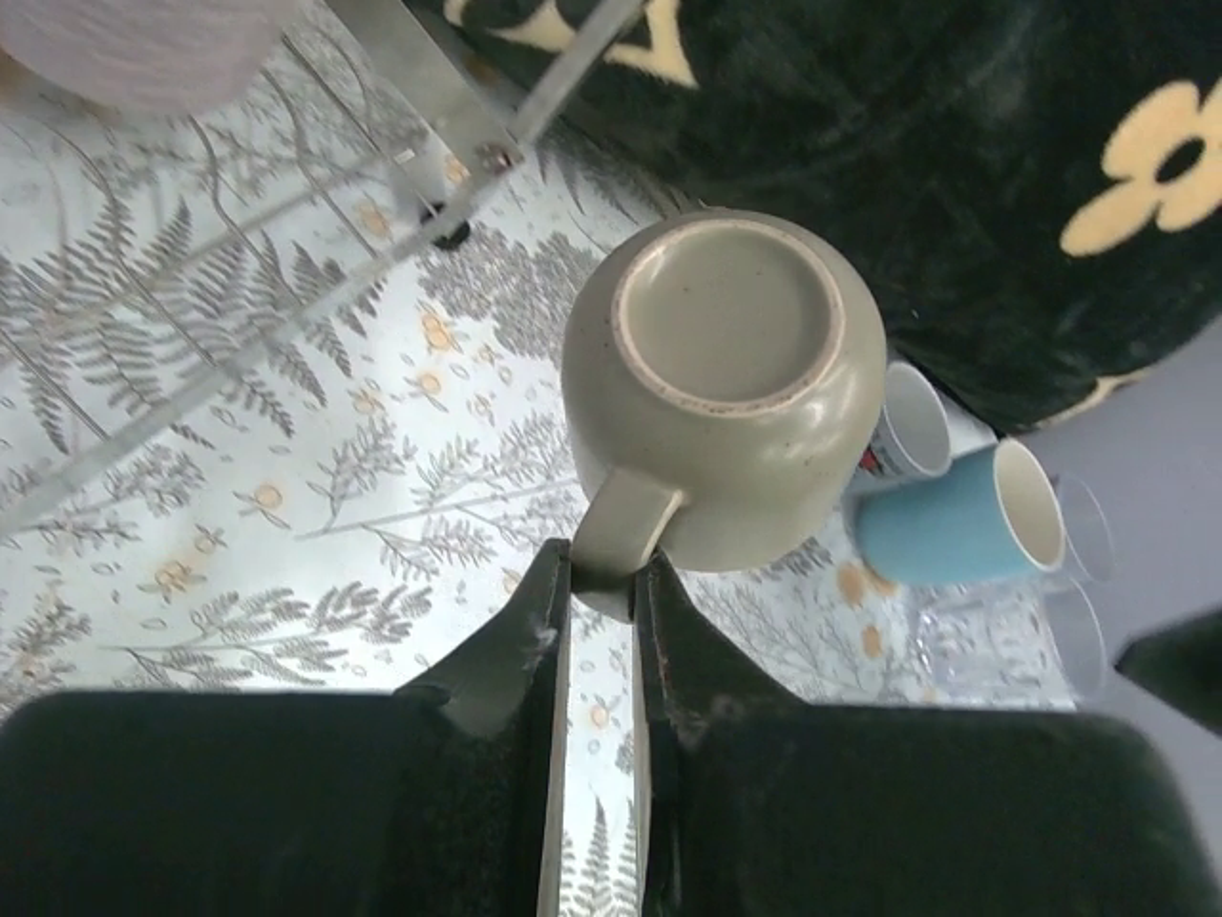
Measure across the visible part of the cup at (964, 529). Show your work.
Physical span ≈ 12.3 cm
Edge pixels: (871, 566), (1055, 495)
Span in the image = √((1055 − 871)² + (566 − 495)²) = 197 px
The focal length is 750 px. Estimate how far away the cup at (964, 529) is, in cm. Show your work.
Depth = focal length × physical span ÷ span in the image = 750 × 12.3 ÷ 197 = 46.8 cm
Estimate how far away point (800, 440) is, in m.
0.123
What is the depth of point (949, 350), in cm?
51.2
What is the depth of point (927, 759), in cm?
3.2
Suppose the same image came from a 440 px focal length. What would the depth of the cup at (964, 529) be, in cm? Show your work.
Depth = focal length × physical span ÷ span in the image = 440 × 12.3 ÷ 197 = 27.5 cm
